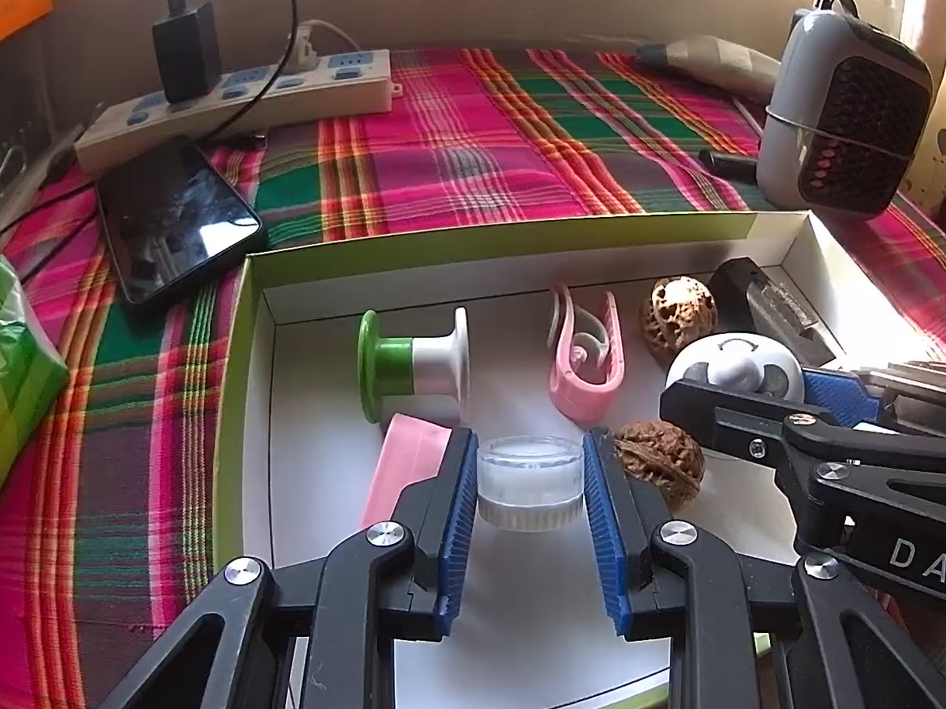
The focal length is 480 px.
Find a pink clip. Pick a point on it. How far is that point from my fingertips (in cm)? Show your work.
Where the fingertips would meet: pixel (528, 445), depth: about 13.1 cm
Pink clip: pixel (588, 366), depth: about 15.3 cm
Forward = object depth - fingertip depth = 15.3 - 13.1 = 2.2 cm
Right of the fingertips: about 1.9 cm
Down from the fingertips: about -2.0 cm
Straight-line distance = sqrt(forward^2 + right^2 + down^2) = sqrt(2.2^2 + 1.9^2 + (-2.0)^2) = 3.5 cm
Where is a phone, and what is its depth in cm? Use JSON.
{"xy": [174, 218], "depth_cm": 18.7}
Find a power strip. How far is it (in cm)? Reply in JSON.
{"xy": [346, 82], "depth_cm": 27.1}
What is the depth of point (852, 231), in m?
0.270
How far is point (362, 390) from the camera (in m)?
0.122
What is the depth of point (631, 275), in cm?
19.5
